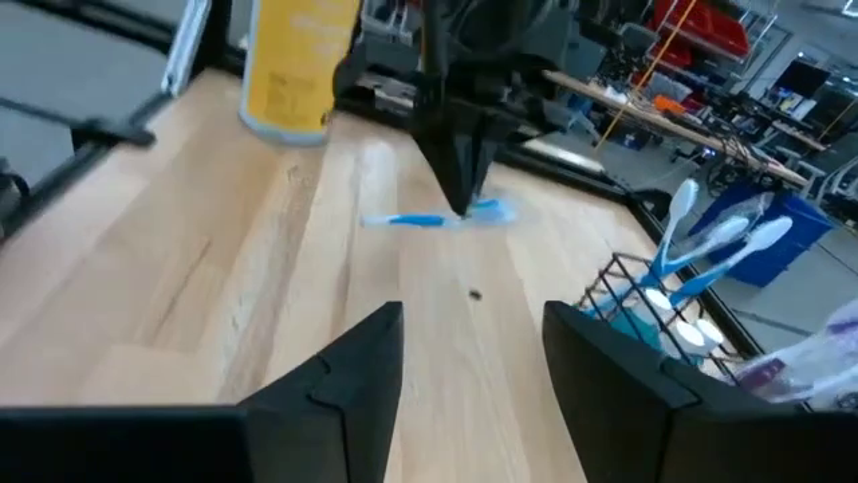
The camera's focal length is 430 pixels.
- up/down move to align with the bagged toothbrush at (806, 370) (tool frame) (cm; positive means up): -12.1
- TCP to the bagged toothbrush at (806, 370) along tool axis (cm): 13.7
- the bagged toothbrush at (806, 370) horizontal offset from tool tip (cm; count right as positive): +23.4
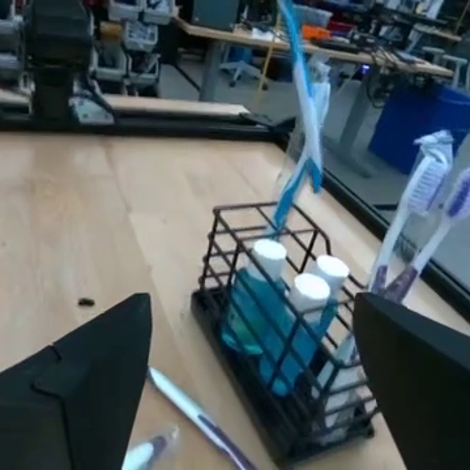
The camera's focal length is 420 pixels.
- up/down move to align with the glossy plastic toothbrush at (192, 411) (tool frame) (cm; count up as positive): -14.7
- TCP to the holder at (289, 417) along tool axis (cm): 11.4
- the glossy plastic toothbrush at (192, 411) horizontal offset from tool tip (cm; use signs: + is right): -2.3
